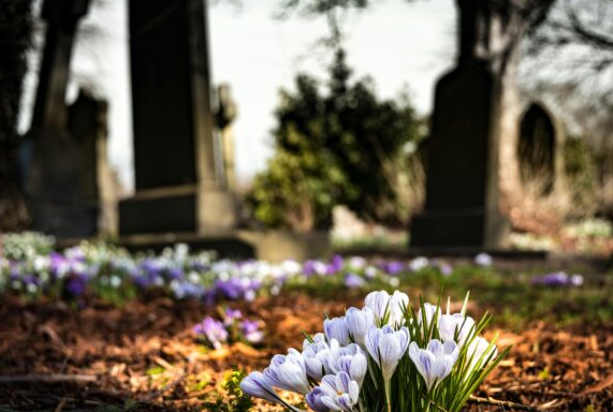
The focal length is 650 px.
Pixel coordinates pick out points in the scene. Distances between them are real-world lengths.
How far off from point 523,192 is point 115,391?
1412 centimetres

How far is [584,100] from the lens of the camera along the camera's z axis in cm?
2035

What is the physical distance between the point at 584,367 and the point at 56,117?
10.7 meters

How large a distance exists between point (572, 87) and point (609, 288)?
37.3 ft

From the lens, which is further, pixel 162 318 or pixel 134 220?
pixel 134 220

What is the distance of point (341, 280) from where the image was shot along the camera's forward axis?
584 cm

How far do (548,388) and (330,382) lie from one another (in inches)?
45.1

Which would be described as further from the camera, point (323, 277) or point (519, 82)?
point (519, 82)

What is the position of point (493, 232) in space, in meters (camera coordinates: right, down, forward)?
(3.06, 0.43, 10.66)

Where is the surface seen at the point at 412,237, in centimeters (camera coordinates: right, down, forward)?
(185, 55, 1132)

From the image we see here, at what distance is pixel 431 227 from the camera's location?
11.0 meters

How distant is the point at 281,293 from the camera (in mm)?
5102

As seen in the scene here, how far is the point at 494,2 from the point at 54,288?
8.90 m

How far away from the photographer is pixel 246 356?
282 cm

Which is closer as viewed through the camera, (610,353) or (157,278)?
(610,353)

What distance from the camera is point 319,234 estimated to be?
8.63 metres

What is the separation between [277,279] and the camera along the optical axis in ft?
18.2

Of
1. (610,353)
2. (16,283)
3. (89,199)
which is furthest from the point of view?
(89,199)

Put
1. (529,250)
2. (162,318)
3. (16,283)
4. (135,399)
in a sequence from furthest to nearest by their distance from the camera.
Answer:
(529,250) > (16,283) > (162,318) > (135,399)

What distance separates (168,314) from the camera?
410 centimetres

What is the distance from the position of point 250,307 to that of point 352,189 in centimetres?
1291

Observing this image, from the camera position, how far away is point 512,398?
2.09m

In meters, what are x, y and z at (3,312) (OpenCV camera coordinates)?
(-1.95, 0.69, 4.22)
